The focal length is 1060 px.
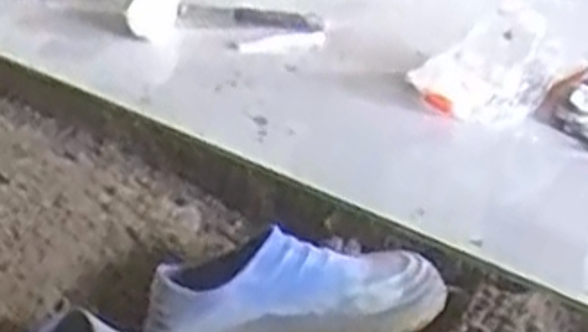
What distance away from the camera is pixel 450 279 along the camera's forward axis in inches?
38.98

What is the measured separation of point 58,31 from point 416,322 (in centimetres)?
94.0

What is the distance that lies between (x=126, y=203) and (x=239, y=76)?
0.369m

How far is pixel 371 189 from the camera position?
4.911 feet

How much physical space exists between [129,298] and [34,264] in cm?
10.1

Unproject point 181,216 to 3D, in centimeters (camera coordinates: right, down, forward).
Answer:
(-11.7, 5.3, 112.7)

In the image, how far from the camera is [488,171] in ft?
4.417

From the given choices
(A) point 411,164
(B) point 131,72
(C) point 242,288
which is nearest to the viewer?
(C) point 242,288

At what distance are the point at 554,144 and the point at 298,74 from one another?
1.167 ft

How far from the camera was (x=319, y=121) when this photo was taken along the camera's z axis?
1.435 m

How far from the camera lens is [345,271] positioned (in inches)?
36.71

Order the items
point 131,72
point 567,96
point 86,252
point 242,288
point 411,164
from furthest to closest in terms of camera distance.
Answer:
point 131,72 > point 411,164 > point 567,96 > point 86,252 > point 242,288

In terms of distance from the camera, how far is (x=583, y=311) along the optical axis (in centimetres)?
92.4

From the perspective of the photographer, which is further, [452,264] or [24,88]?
[24,88]

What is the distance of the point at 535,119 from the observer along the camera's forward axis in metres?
1.240

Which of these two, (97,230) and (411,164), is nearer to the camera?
(97,230)

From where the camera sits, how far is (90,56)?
159.6 cm

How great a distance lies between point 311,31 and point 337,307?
64.2 cm

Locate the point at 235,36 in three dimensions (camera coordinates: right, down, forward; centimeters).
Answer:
(-8.2, -18.3, 150.3)

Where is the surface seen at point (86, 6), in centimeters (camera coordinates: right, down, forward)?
(-31.7, -24.5, 164.4)

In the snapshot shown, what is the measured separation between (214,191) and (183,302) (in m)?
0.240

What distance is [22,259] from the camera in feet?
3.251

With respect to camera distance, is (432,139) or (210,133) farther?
(210,133)
